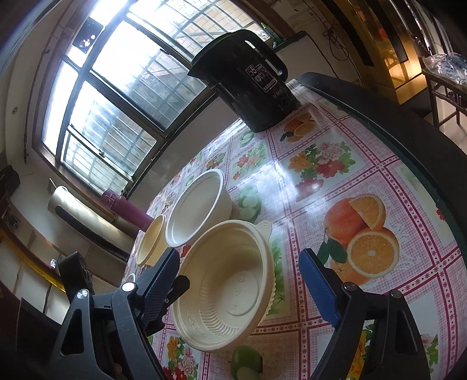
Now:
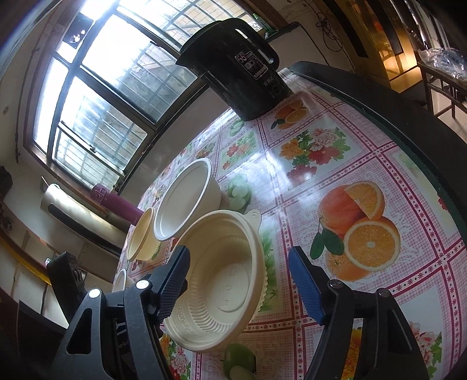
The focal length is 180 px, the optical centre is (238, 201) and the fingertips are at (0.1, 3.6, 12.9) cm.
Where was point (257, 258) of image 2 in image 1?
[268, 265]
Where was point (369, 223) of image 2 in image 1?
[370, 234]
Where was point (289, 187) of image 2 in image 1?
[297, 198]
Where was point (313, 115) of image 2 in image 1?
[320, 128]
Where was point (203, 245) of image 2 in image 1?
[214, 253]
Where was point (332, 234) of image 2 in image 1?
[337, 243]
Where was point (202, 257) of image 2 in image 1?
[212, 264]
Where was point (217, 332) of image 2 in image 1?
[226, 334]
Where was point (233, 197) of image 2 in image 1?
[243, 207]
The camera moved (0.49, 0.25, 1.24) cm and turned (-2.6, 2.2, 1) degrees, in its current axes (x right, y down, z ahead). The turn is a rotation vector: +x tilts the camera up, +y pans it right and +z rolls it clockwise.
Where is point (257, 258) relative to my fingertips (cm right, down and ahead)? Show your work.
Match in image 1: (268, 265)
Lens distortion: small
Corrected for the turn = (268, 265) rotated by (2.6, -2.2, -1) degrees = (262, 255)
Shift in x = 262 - 257 = 5 px, too small to triangulate
Depth ≈ 12.5 cm
Right of the camera ≈ 1.4 cm
Down from the camera ≈ 4.1 cm
From the fingertips = (right, down, depth) - fingertips = (1.4, 4.1, 12.5) - (0.1, 3.6, 12.9) = (1.3, 0.5, -0.4) cm
Would the fingertips close on that exact spot? yes
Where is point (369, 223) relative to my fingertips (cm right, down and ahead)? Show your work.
Match in image 1: (370, 234)
Lens distortion: too large to triangulate
Depth ≈ 11.6 cm
Right of the camera ≈ 10.5 cm
Down from the camera ≈ 1.8 cm
From the fingertips = (right, down, depth) - fingertips = (10.5, 1.8, 11.6) - (0.1, 3.6, 12.9) = (10.4, -1.8, -1.3) cm
Would the fingertips close on that exact spot? no
